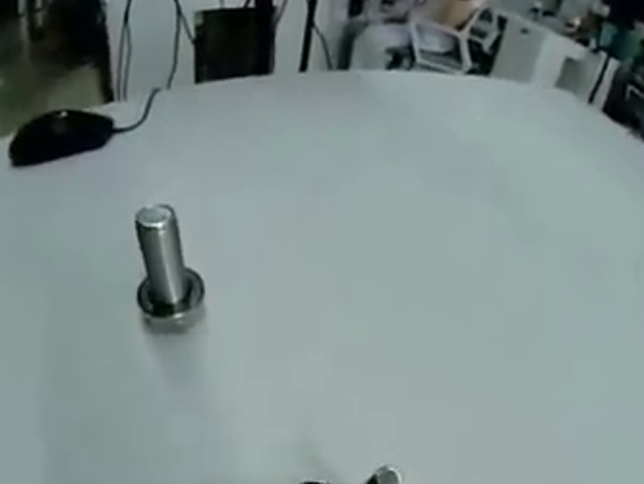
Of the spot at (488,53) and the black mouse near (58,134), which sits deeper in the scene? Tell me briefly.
The spot at (488,53), by depth.
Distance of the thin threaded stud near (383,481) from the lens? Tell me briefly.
About 4.3 inches.
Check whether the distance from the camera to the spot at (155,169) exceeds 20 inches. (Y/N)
N.
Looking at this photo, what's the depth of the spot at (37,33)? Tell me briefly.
Close to 115.2 inches.
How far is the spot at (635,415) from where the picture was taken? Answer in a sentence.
The spot at (635,415) sits about 7.6 inches away.
